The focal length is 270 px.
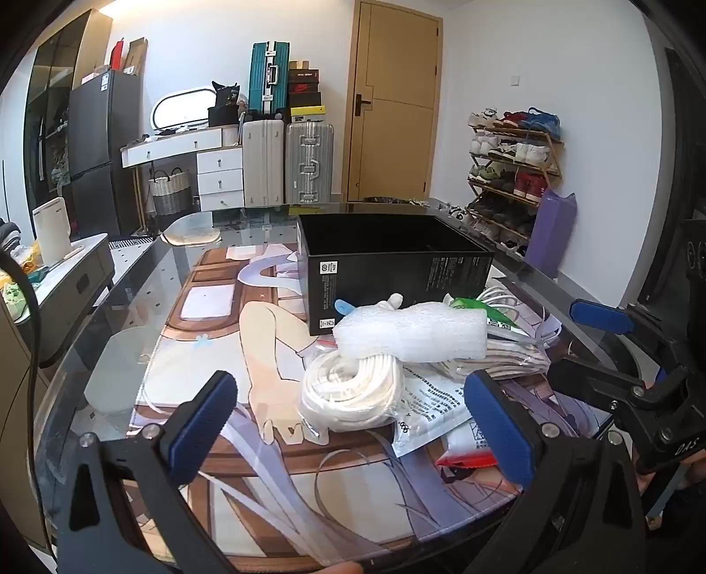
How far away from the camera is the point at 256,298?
0.272 metres

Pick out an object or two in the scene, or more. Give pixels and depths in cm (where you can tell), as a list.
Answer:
- printed mat [212,353]: 19.9 cm
- coiled white cord [353,389]

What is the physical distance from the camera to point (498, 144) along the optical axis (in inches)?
55.28

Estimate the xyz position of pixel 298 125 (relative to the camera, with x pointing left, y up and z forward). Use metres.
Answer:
(0.372, 1.173, 1.610)

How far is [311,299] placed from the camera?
20.9 cm

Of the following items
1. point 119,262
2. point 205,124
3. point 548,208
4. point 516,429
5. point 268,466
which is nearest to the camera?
point 516,429

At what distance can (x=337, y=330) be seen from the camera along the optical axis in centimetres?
16.7

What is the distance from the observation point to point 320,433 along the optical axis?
0.492 feet

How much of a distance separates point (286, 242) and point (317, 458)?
0.344 metres

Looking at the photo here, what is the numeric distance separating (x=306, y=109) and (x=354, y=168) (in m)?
0.815

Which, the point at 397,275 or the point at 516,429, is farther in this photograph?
the point at 397,275

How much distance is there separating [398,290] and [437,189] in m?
2.666

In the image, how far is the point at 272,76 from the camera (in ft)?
4.511

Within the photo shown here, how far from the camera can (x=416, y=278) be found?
0.735 feet

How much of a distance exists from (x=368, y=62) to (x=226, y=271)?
2.534 metres

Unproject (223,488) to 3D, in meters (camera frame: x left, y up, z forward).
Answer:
(0.072, -0.108, 0.109)

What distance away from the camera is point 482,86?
5.071 ft

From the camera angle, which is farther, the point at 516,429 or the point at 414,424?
the point at 414,424
